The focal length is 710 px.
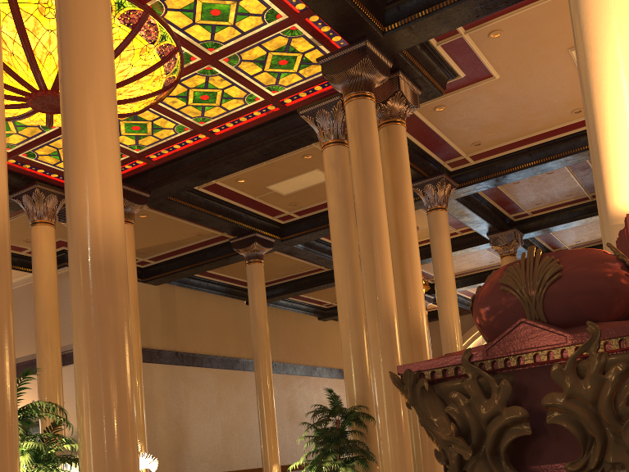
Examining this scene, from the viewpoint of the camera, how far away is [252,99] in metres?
10.1

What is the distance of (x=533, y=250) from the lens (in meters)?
1.21

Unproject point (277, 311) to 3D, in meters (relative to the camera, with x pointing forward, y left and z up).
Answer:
(21.35, 1.09, -2.26)

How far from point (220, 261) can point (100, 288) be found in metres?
11.6

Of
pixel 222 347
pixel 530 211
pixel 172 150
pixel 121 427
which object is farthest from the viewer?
pixel 222 347

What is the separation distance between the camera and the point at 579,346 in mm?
1018

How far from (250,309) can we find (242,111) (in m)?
4.90

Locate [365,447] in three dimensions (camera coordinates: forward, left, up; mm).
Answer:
(7783, -595, -2365)

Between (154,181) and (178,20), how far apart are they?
389cm

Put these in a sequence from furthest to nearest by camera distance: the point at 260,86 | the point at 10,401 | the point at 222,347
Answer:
the point at 222,347 > the point at 260,86 > the point at 10,401

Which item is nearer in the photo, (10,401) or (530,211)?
(10,401)

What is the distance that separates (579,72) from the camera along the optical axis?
3154 millimetres

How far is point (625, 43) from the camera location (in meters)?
2.97

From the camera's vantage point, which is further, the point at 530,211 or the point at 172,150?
the point at 530,211

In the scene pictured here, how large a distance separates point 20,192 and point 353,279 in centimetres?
560

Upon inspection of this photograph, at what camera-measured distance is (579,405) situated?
1.00 metres

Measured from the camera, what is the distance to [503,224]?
15934 millimetres

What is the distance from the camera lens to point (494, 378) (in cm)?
109

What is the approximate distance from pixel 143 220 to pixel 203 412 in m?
5.78

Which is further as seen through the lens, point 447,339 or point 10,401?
point 447,339

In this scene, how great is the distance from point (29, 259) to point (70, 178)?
11.6 m

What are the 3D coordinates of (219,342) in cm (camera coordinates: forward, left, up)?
(1871, 248, -278)

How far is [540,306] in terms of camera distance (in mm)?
1148
